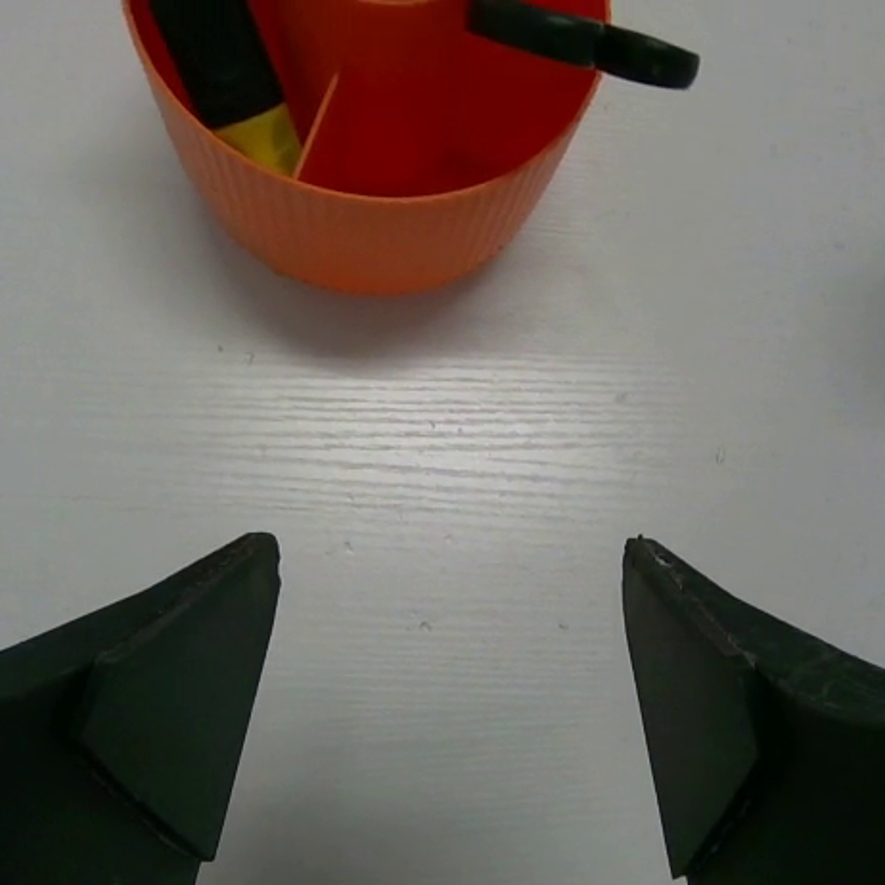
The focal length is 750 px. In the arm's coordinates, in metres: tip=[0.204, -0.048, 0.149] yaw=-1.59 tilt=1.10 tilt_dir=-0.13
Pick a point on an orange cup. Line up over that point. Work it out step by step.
Orange cup: pixel (435, 129)
Spot straight below the gripper: (388, 585)
Offset right in the image: about 0.008 m
Offset up in the image: about 0.154 m
Image right, in the arm's axes = (cos(yaw), sin(yaw)) = (cos(-1.59), sin(-1.59)) = (-0.019, -1.000)
Image up, in the arm's axes = (-sin(yaw), cos(yaw)) = (1.000, -0.019)
Move = offset right * image right + offset up * image up = 0.008 * (-0.019, -1.000) + 0.154 * (1.000, -0.019) = (0.154, -0.011) m
New position = tip + move = (0.204, -0.048) + (0.154, -0.011) = (0.358, -0.059) m
Length of the move = sqrt(0.154^2 + (-0.011)^2) = 0.154 m
Lined up to begin with (within 0.02 m)? 0.154 >= 0.02, so no
